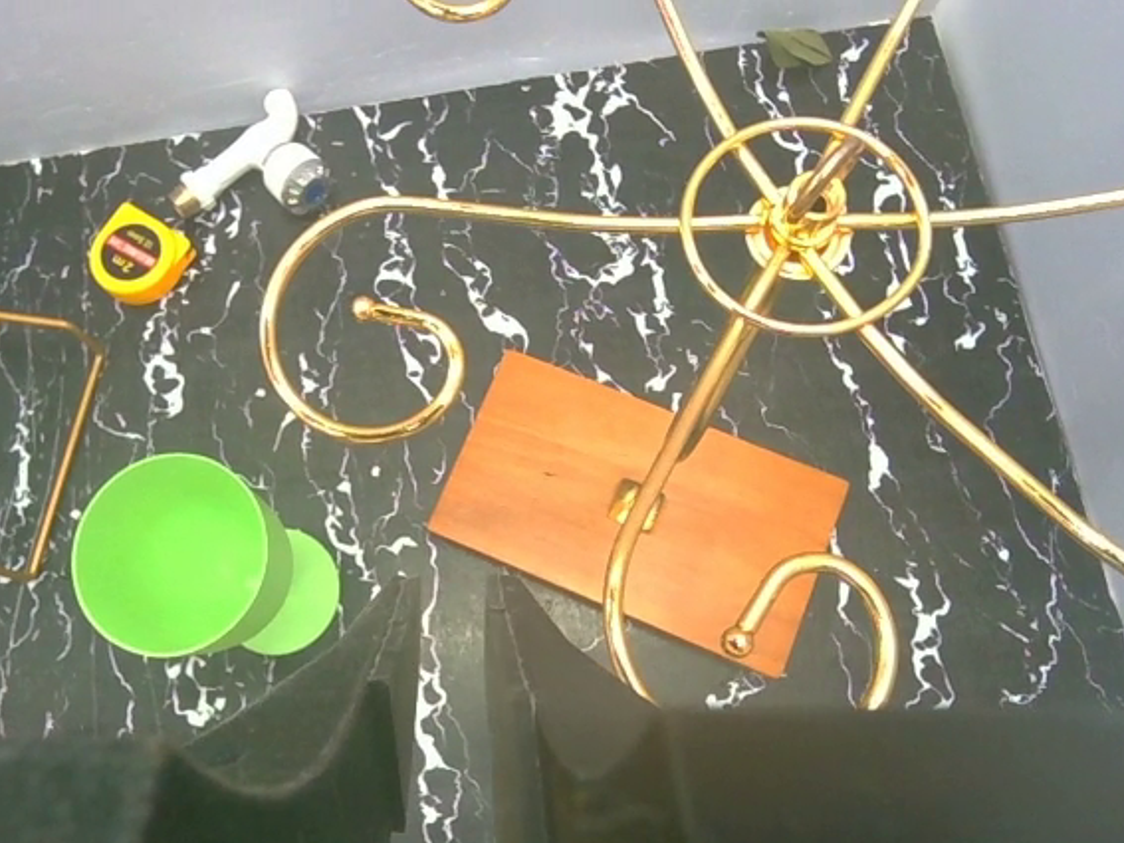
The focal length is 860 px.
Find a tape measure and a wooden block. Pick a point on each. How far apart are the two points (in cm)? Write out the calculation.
Tape measure: pixel (141, 254), depth ≈ 54.7 cm
Wooden block: pixel (567, 433), depth ≈ 50.3 cm
Offset across the image ≈ 29.1 cm
Depth offset = 54.7 - 50.3 = 4.4 cm
Distance = sqrt(offset across the image^2 + depth offset^2) = sqrt(29.1^2 + 4.4^2) = 29.4 cm
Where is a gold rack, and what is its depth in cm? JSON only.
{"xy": [801, 225], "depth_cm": 19.8}
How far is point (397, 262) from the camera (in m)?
0.557
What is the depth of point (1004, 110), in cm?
52.6
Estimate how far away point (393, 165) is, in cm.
57.4
